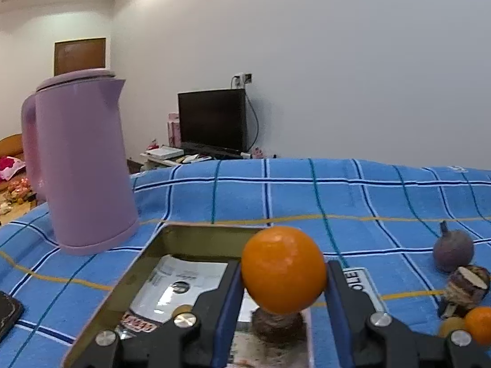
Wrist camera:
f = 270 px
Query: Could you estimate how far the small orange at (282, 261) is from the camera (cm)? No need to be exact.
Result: 10
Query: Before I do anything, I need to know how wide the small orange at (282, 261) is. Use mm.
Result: 34
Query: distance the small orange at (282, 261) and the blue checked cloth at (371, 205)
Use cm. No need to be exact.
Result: 33
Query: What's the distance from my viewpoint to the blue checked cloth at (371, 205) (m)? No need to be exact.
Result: 0.41
